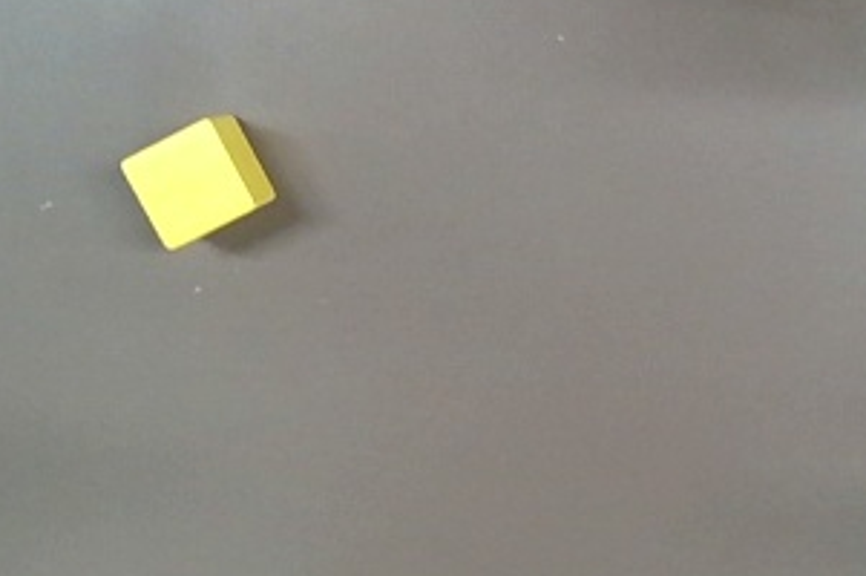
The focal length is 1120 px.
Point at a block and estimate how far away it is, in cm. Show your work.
Location: (199, 180)
Edges: (174, 133), (220, 226)
Size in pixels = √((220 - 174)² + (226 - 133)²) = 104 px
Real size ≈ 4.9 cm
Depth = focal length · real size / size in pixels = 1120 · 4.9 / 104 = 52.8 cm
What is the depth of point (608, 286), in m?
0.59
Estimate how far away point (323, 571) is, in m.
0.61
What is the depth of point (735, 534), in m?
0.61
